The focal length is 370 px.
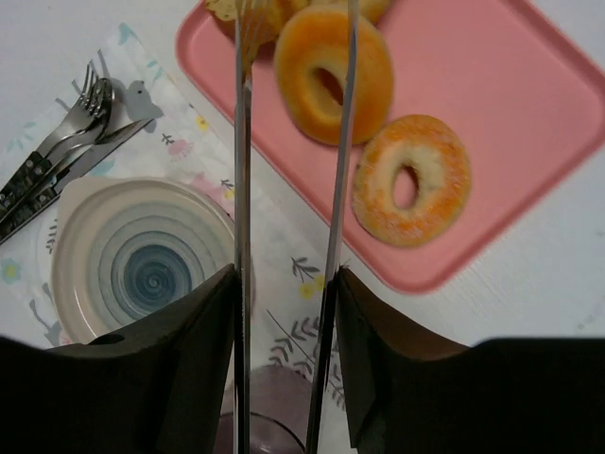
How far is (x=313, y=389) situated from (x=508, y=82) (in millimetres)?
283

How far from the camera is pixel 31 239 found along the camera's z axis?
35.6 centimetres

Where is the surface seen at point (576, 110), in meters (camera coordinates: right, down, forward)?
(0.203, -0.091, 0.271)

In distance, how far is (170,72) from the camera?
0.325 meters

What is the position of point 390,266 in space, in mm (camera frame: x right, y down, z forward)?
(72, 27, 302)

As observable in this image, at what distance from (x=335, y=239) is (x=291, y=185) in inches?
2.27

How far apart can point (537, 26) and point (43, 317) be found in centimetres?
49.8

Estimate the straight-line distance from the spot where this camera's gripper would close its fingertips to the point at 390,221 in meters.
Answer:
0.140

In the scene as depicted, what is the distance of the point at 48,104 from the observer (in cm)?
34.8

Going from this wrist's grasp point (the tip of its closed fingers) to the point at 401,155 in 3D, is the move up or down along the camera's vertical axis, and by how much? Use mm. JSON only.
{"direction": "up", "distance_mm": 72}

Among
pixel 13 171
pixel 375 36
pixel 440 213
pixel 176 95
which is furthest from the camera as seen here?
pixel 13 171

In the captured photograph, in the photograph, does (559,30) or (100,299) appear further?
(100,299)

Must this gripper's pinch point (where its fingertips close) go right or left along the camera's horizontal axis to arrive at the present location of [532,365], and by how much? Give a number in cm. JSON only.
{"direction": "right", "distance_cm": 2.7}

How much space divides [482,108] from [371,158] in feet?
0.320

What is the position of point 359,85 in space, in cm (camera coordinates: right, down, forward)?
(3.8, -9.8, 24.6)

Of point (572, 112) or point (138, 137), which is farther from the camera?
point (138, 137)

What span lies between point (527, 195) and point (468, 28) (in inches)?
5.32

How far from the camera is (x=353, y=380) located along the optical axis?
9.4cm

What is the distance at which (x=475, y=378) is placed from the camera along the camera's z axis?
0.036m

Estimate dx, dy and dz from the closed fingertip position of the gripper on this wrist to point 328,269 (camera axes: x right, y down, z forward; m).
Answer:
(0.027, 0.012, 0.146)

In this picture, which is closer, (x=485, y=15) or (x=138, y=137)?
(x=485, y=15)

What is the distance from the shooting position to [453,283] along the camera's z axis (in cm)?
29.8

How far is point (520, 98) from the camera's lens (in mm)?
277

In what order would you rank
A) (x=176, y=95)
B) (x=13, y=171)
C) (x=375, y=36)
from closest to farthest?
1. (x=375, y=36)
2. (x=176, y=95)
3. (x=13, y=171)

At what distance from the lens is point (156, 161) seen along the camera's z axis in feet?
1.082

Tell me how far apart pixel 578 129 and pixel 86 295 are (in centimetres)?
43.5

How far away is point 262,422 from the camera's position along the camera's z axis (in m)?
0.244
